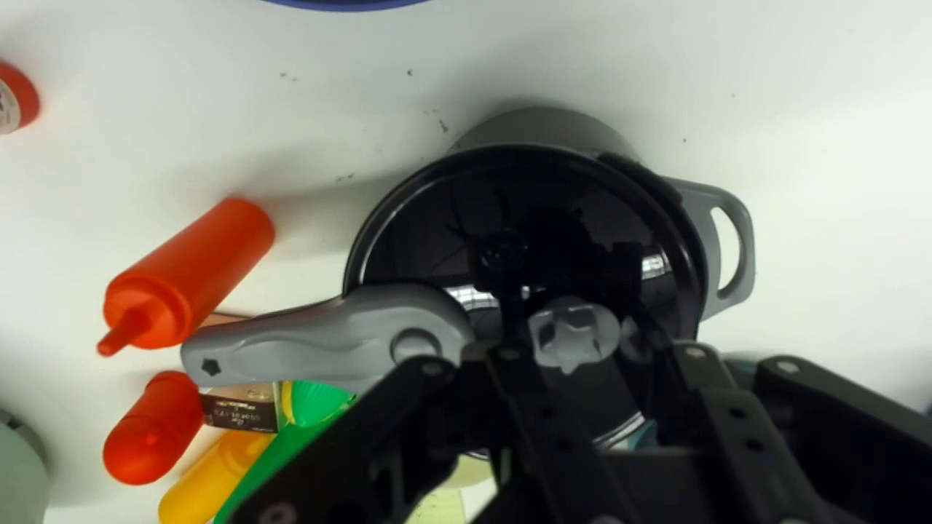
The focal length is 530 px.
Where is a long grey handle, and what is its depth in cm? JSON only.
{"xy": [313, 342], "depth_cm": 17.8}
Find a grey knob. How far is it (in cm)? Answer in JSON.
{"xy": [574, 337], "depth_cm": 15.8}
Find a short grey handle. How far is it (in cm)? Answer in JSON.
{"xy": [746, 247], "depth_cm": 18.9}
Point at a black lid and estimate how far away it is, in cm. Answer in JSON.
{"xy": [524, 204], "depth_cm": 18.0}
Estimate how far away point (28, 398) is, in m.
0.366
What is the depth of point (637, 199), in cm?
17.8
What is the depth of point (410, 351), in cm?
17.7
